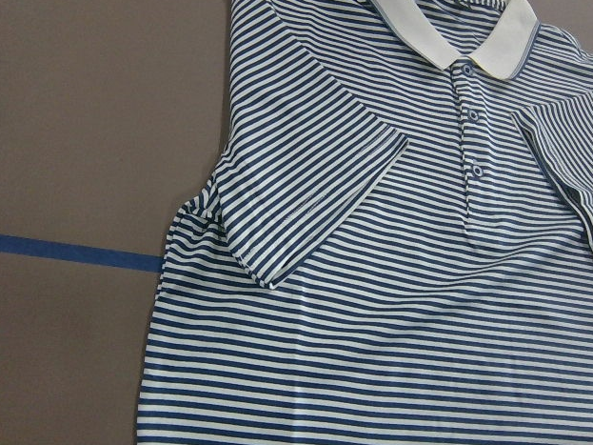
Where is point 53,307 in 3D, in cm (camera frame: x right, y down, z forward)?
(-13.6, 4.7, 24.7)

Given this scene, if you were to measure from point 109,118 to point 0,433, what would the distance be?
0.192 m

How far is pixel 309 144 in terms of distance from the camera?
0.320 metres

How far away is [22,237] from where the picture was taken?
0.838 ft

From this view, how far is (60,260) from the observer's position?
0.257 meters

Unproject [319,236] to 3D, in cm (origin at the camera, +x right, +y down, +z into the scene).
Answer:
(1.5, 1.0, 29.7)

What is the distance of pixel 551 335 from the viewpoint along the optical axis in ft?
1.042

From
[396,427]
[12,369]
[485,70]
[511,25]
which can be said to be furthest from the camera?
[511,25]

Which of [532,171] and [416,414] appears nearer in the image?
[416,414]

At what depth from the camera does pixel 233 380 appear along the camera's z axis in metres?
0.257

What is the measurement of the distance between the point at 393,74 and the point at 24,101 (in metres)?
0.274

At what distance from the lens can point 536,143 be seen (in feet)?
1.261

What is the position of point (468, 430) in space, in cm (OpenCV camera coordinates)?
(10.9, 13.2, 27.9)

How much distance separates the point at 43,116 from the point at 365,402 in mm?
271

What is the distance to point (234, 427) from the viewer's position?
0.248m

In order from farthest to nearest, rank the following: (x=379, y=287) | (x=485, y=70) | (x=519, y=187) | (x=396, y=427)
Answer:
(x=485, y=70) → (x=519, y=187) → (x=379, y=287) → (x=396, y=427)

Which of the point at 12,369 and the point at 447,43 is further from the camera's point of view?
the point at 447,43

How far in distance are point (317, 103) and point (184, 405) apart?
22.5 cm

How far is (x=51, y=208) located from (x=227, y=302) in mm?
119

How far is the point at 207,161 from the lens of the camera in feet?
0.994

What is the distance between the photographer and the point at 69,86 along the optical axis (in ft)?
0.968

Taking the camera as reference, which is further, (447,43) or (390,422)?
(447,43)

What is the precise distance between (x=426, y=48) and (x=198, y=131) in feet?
0.708
